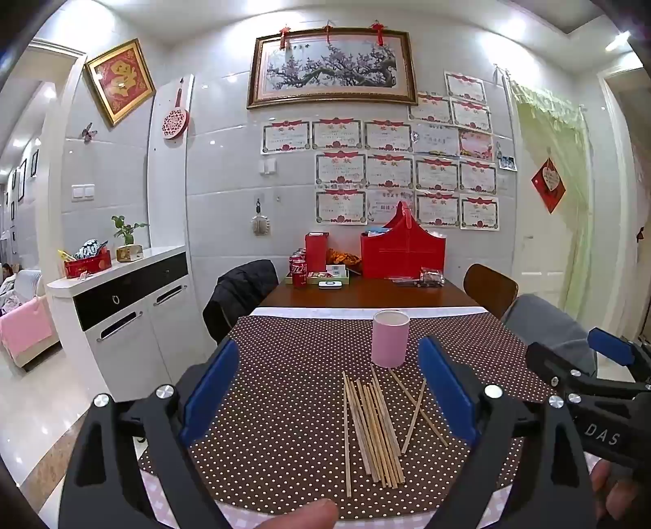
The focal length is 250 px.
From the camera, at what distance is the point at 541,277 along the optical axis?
1387 millimetres

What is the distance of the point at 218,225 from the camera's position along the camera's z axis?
135.7 centimetres

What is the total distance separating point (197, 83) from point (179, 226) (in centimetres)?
97.5

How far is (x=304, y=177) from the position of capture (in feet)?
4.142

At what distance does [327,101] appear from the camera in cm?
114.0

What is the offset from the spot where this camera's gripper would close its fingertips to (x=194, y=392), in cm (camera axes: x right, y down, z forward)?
(-4.5, 0.6, -6.0)

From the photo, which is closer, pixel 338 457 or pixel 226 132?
pixel 338 457

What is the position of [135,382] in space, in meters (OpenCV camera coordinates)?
(-0.932, 0.531, 0.861)

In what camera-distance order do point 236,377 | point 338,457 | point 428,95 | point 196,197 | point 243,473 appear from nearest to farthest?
point 243,473, point 338,457, point 236,377, point 428,95, point 196,197

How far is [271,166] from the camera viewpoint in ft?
4.120

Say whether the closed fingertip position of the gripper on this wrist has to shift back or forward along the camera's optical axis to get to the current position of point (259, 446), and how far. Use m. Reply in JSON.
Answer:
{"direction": "forward", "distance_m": 0.178}

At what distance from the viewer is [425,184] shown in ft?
4.021

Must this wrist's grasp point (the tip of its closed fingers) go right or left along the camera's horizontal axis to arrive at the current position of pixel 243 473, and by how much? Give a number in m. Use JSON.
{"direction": "left", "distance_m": 0.117}

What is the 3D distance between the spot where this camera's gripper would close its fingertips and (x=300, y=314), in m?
0.670

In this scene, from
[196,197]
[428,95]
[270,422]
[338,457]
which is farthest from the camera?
[196,197]

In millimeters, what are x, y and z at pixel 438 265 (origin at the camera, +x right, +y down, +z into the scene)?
(538, -37, 1133)

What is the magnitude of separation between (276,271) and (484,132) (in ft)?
4.928

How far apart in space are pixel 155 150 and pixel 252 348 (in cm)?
150.6

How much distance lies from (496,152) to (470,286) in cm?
84.4

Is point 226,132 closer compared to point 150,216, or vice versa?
point 226,132

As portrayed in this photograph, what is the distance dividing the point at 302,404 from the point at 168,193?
1.498 metres

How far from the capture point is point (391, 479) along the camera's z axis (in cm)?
24.6

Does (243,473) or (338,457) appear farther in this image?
(338,457)

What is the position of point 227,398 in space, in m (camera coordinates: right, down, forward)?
(-0.191, 0.240, 0.410)

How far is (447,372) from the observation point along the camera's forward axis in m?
0.082

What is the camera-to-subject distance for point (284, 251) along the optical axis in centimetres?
137.0

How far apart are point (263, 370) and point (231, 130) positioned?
1.324m
